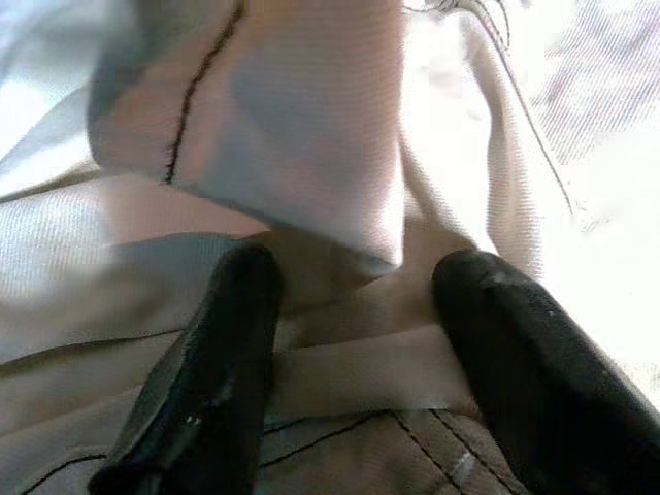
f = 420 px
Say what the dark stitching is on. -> pale fabric
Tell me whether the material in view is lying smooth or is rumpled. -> rumpled, with folds
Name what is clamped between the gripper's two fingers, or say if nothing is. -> nothing is clamped
Find the depth of the spot at pixel (66, 140). -> about 4.2 inches
Depth reading at the spot located at (579, 123)? -> about 4.0 inches
Looking at this photo, what's the depth of the spot at pixel (206, 244)? -> about 3.8 inches
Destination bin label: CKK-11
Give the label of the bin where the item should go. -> CKK-11
what is distance of the spot at pixel (106, 349) to the camera -> about 3.8 inches
